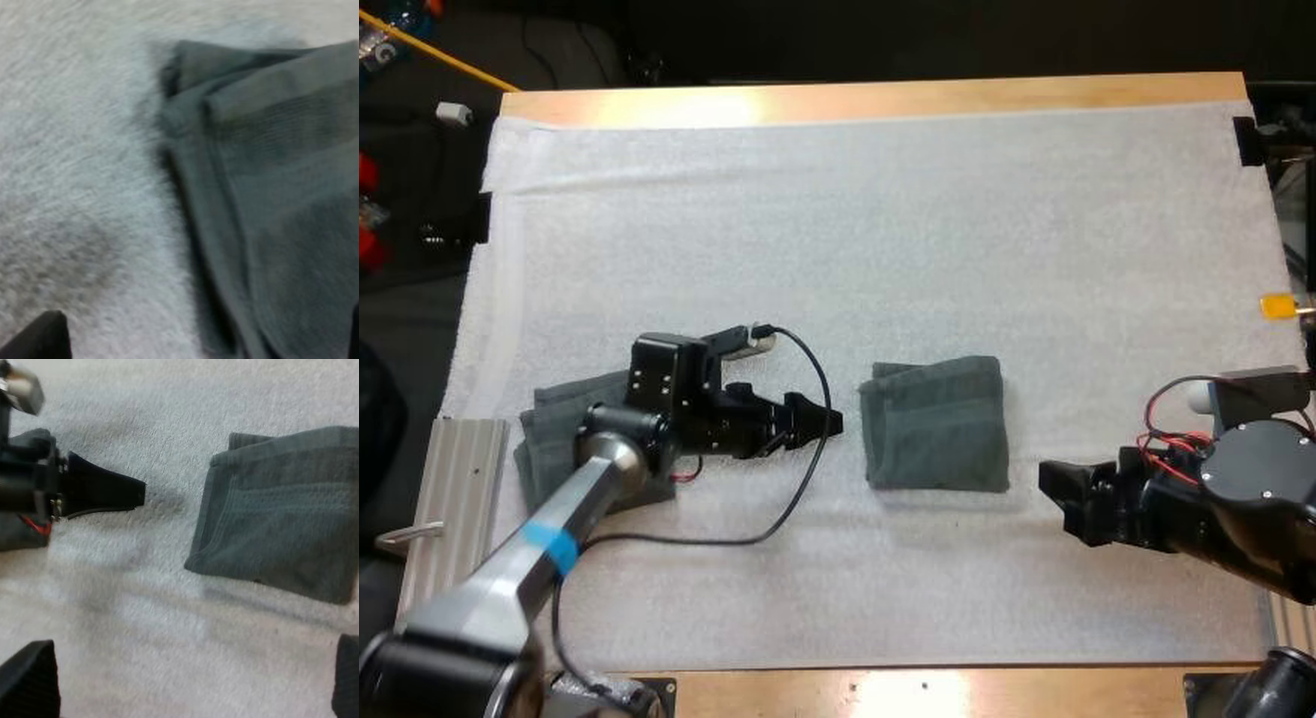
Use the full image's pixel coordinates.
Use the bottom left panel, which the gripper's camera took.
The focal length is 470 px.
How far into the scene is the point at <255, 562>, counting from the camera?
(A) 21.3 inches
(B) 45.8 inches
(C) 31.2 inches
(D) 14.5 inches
(D)
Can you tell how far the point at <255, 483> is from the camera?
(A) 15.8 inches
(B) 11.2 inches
(A)
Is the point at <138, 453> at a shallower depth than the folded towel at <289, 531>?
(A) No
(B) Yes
(A)
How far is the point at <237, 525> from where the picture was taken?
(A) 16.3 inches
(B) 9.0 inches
(A)
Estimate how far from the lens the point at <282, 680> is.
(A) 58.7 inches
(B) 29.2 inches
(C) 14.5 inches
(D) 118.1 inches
(C)
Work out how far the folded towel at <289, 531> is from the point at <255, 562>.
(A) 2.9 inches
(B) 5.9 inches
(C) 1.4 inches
(C)
